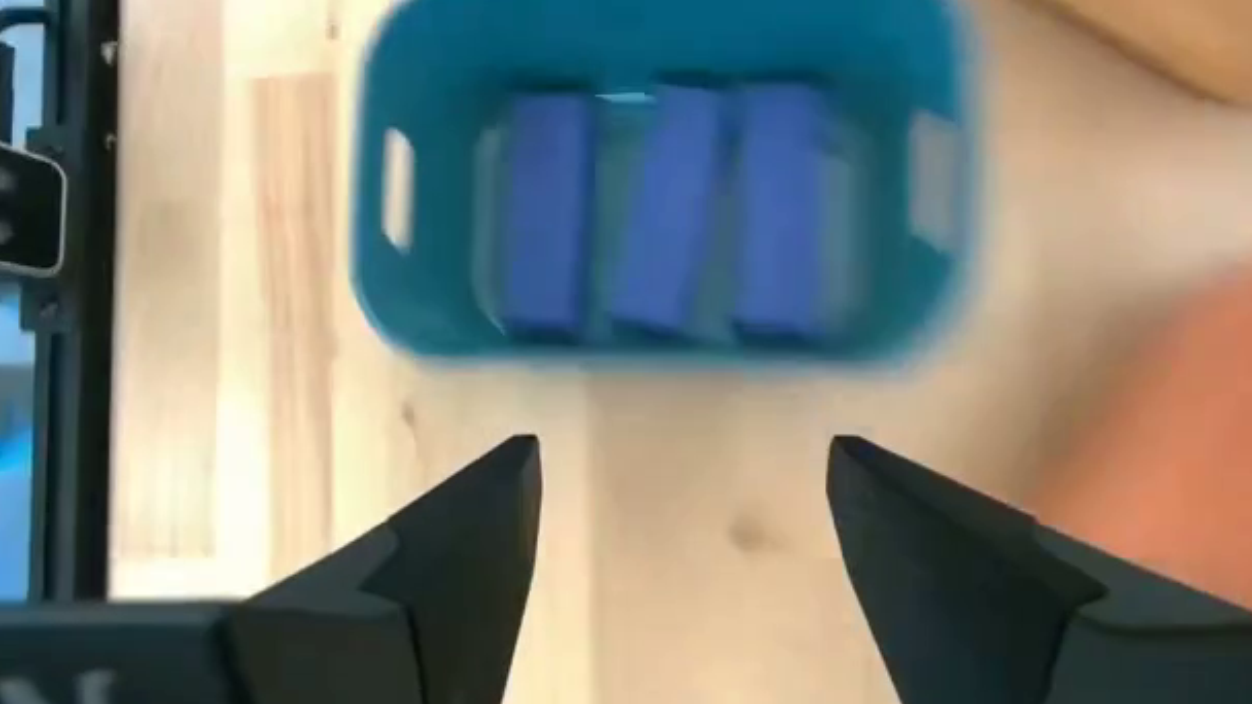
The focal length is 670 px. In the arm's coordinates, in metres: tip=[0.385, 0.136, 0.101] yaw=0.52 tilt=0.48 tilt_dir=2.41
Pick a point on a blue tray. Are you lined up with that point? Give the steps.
Blue tray: at (462, 48)
Spot straight below the gripper: (694, 449)
Offset right in the image ~ -0.065 m
Offset up in the image ~ 0.117 m
Image right, in the arm's axes = (cos(yaw), sin(yaw)) = (cos(0.52), sin(0.52)) = (0.868, 0.497)
Image up, in the arm's axes = (-sin(yaw), cos(yaw)) = (-0.497, 0.868)
Move = offset right * image right + offset up * image up = -0.065 * (0.868, 0.497) + 0.117 * (-0.497, 0.868) = (-0.115, 0.069) m
New position = tip + move = (0.385, 0.136) + (-0.115, 0.069) = (0.270, 0.205) m
Distance to move = sqrt((-0.115)**2 + 0.069**2) = 0.134 m
Lined up (within 0.02 m)? 0.134 >= 0.02, so no
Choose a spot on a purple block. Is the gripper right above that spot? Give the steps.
Purple block: at (664, 248)
Spot straight below the gripper: (694, 449)
Offset right in the image ~ -0.009 m
Offset up in the image ~ 0.063 m
Image right, in the arm's axes = (cos(yaw), sin(yaw)) = (cos(0.52), sin(0.52)) = (0.868, 0.497)
Image up, in the arm's axes = (-sin(yaw), cos(yaw)) = (-0.497, 0.868)
Move = offset right * image right + offset up * image up = -0.009 * (0.868, 0.497) + 0.063 * (-0.497, 0.868) = (-0.039, 0.050) m
New position = tip + move = (0.385, 0.136) + (-0.039, 0.050) = (0.346, 0.186) m
Distance to move = sqrt((-0.039)**2 + 0.050**2) = 0.063 m
Lined up (within 0.02 m)? 0.063 >= 0.02, so no
